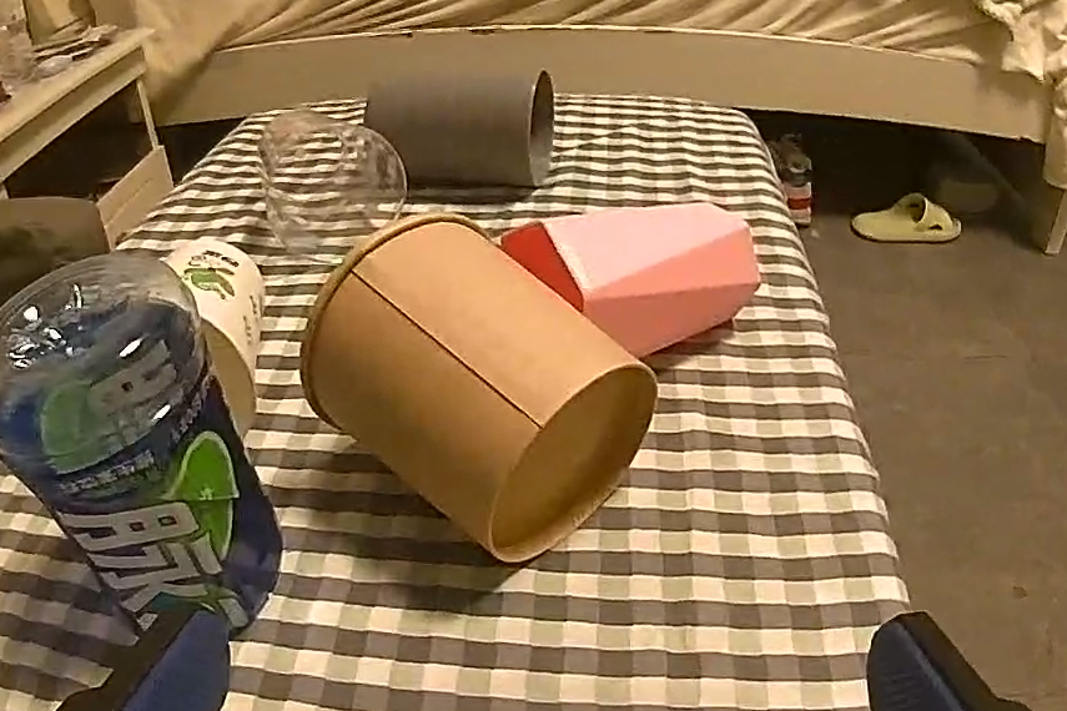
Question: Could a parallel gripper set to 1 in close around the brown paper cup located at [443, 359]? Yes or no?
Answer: No.

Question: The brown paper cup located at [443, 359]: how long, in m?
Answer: Around 0.12 m.

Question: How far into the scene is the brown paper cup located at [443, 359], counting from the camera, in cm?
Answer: Around 21 cm.

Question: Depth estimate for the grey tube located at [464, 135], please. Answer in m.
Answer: Around 0.41 m.

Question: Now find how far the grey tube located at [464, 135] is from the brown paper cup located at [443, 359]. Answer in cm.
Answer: Around 24 cm.

